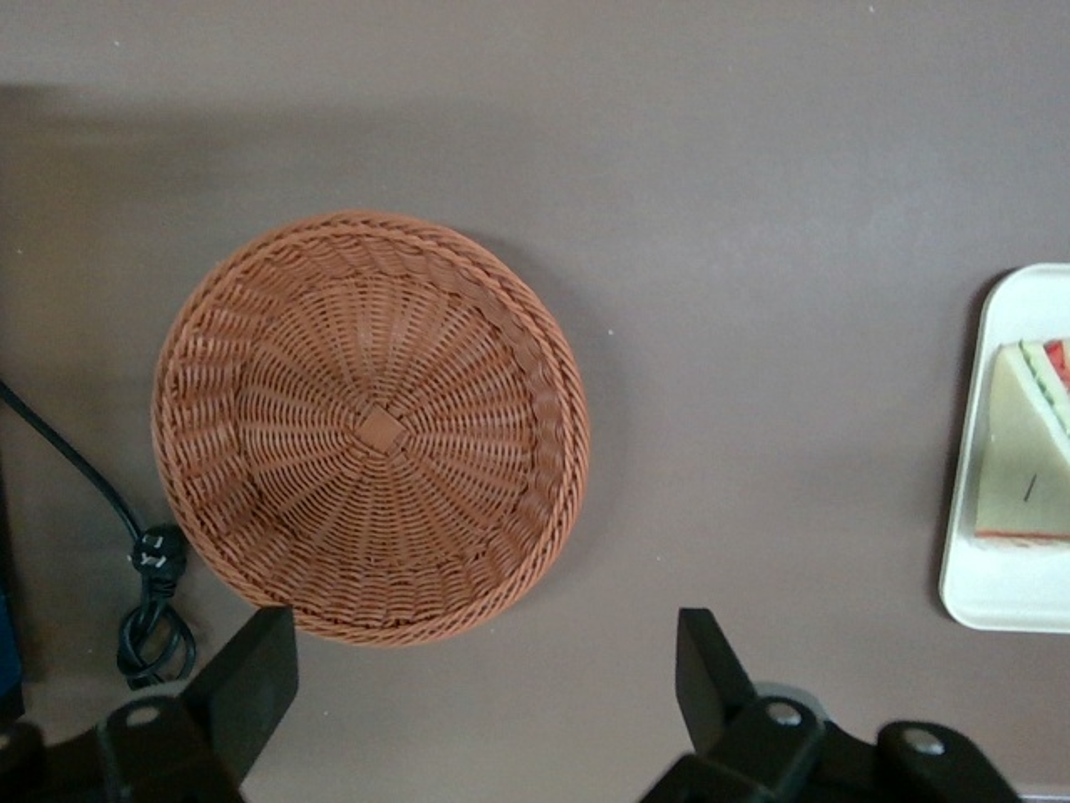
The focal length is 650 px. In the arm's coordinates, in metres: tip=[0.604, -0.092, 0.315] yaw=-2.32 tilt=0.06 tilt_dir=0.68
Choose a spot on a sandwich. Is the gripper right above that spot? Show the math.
Sandwich: pixel (1035, 442)
Spot straight below the gripper: (542, 421)
Error right in the image ≈ 0.317 m
Error up in the image ≈ -0.011 m
Image right, in the arm's axes = (cos(yaw), sin(yaw)) = (cos(-2.32), sin(-2.32)) = (-0.681, -0.732)
Image up, in the arm's axes = (-sin(yaw), cos(yaw)) = (0.732, -0.681)
Move = error right · image right + error up · image up = 0.317 · (-0.681, -0.732) + (-0.011) · (0.732, -0.681) = (-0.224, -0.225) m
New position = tip + move = (0.604, -0.092) + (-0.224, -0.225) = (0.380, -0.317) m
Distance to move = √((-0.224)² + (-0.225)²) = 0.317 m
Lined up (within 0.02 m)? 0.317 ≥ 0.02, so no
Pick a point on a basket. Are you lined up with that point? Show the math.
Basket: pixel (371, 427)
Spot straight below the gripper: (542, 421)
Error right in the image ≈ -0.123 m
Error up in the image ≈ -0.008 m
Image right, in the arm's axes = (cos(yaw), sin(yaw)) = (cos(-2.32), sin(-2.32)) = (-0.681, -0.732)
Image up, in the arm's axes = (-sin(yaw), cos(yaw)) = (0.732, -0.681)
Move = error right · image right + error up · image up = -0.123 · (-0.681, -0.732) + (-0.008) · (0.732, -0.681) = (0.078, 0.095) m
New position = tip + move = (0.604, -0.092) + (0.078, 0.095) = (0.682, 0.003) m
Distance to move = √(0.078² + 0.095²) = 0.123 m
Lined up (within 0.02 m)? 0.123 ≥ 0.02, so no
